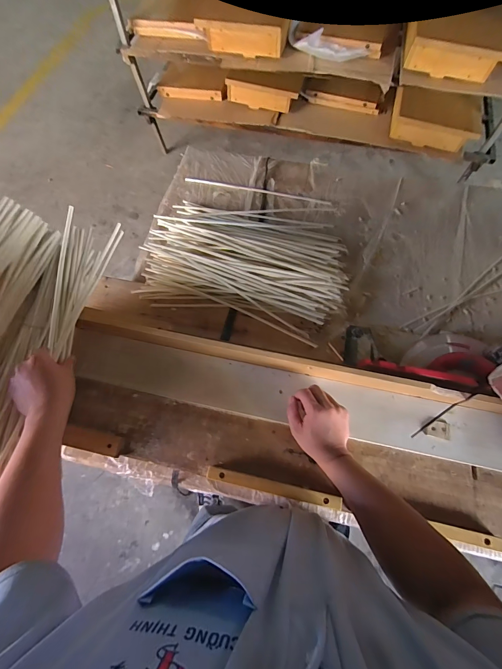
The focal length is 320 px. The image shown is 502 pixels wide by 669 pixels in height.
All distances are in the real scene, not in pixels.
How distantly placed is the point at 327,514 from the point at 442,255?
727mm

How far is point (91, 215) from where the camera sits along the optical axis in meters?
1.934

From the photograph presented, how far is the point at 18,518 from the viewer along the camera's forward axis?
37.1 centimetres

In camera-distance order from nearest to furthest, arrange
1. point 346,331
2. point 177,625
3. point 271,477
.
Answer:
point 177,625 → point 271,477 → point 346,331

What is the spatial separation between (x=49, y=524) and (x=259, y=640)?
314mm

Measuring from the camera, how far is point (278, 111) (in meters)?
1.743

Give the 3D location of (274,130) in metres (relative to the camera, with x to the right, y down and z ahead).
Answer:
(0.134, -1.172, 1.806)

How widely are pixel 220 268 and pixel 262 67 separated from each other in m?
1.300

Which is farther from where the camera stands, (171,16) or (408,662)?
(171,16)

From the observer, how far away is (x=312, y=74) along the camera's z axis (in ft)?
4.764

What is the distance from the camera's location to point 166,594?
26.6 cm

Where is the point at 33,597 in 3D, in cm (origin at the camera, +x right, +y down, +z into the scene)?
(-19.3, 23.3, 27.9)

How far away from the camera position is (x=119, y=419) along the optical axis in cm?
59.1

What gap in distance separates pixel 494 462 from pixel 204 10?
2.099m

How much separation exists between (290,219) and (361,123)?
122.6cm

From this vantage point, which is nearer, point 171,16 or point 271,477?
point 271,477

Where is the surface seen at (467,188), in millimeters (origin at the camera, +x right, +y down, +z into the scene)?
(674, -455, 984)

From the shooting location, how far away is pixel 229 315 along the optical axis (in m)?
0.772

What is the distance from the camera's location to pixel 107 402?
0.609 meters

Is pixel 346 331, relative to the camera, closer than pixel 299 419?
No

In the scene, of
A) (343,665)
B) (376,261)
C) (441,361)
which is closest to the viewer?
(343,665)

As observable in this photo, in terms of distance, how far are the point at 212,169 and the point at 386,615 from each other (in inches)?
43.52

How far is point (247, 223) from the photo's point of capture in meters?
0.882
